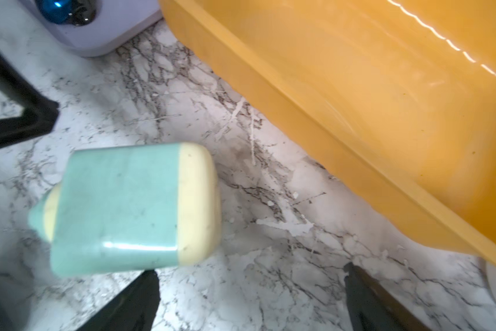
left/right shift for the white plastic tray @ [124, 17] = Left: 13.7 centimetres.
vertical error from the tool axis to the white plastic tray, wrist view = Up: 13.0 centimetres.
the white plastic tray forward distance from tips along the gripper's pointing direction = 18.7 centimetres.
